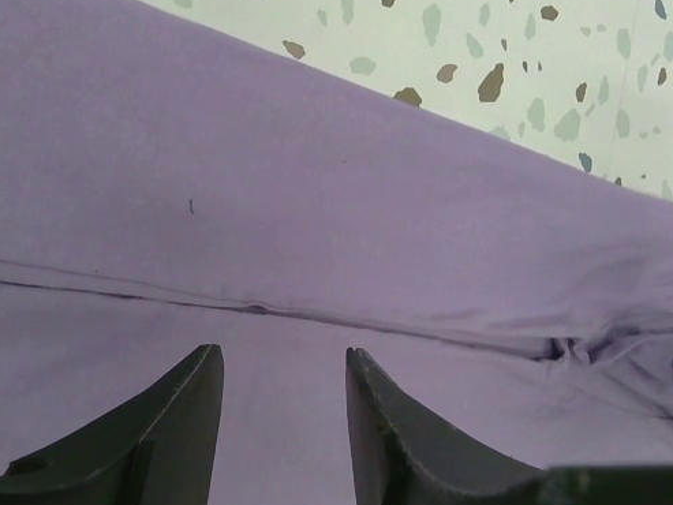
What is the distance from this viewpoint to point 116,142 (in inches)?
8.13

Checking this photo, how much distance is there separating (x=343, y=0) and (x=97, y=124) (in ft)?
0.411

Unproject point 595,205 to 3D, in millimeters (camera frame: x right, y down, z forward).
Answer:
(167, -30, 351)

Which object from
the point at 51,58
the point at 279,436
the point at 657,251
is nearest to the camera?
the point at 51,58

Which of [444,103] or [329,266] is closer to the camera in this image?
[329,266]

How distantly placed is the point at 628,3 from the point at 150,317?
0.344 meters

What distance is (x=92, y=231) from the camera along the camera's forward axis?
0.205 metres

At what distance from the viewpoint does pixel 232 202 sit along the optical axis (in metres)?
0.232

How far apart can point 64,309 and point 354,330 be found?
13.6cm

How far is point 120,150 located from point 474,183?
7.32 inches

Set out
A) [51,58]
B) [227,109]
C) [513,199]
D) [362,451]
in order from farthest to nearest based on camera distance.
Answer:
[513,199]
[227,109]
[51,58]
[362,451]

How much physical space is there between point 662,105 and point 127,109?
351 mm

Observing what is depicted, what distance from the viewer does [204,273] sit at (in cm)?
23.0

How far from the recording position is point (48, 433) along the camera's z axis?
0.673 feet

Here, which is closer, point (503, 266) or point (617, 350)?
point (503, 266)

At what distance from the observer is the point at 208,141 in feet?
0.736

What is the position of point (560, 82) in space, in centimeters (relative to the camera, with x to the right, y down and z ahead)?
(13.3, -10.1, 32.3)

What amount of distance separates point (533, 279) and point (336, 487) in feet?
0.556

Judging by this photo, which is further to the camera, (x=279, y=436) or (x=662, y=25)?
(x=662, y=25)

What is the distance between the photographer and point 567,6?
0.319 metres

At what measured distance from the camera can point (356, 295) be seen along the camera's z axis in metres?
0.270

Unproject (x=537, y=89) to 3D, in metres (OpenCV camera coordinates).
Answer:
(0.116, -0.094, 0.315)

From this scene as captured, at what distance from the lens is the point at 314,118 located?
0.812ft
